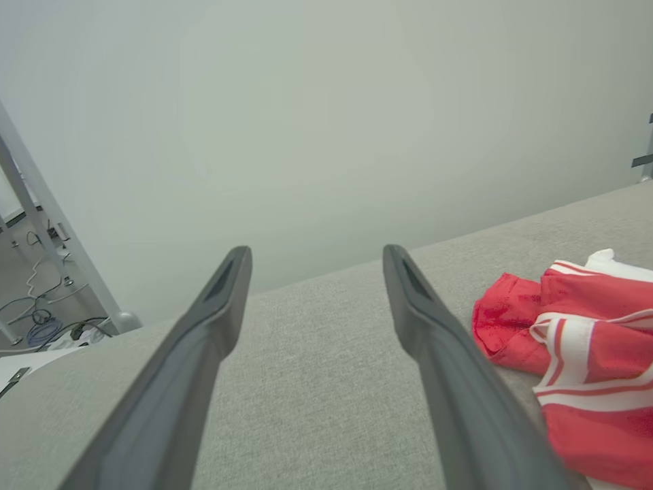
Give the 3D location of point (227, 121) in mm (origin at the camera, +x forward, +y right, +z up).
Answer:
(524, -162, 202)

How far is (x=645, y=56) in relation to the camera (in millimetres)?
623

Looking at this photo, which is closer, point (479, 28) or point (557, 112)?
point (479, 28)

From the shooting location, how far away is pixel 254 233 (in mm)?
629

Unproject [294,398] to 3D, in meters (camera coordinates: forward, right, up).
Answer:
(0.273, -0.027, -0.126)

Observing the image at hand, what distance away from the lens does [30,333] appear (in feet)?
3.481

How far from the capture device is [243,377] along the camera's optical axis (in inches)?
11.83

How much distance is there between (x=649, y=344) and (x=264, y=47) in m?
0.536

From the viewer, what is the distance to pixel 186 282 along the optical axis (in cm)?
64.9

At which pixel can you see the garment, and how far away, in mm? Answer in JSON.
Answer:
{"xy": [623, 382], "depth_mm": 199}

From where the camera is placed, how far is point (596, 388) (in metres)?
0.213

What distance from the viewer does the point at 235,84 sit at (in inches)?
19.72

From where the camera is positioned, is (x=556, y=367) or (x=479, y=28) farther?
(x=479, y=28)

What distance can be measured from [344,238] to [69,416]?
1.652ft

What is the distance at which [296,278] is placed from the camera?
0.694 meters

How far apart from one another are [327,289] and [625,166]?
76.4cm

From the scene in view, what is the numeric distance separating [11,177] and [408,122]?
139.0 centimetres
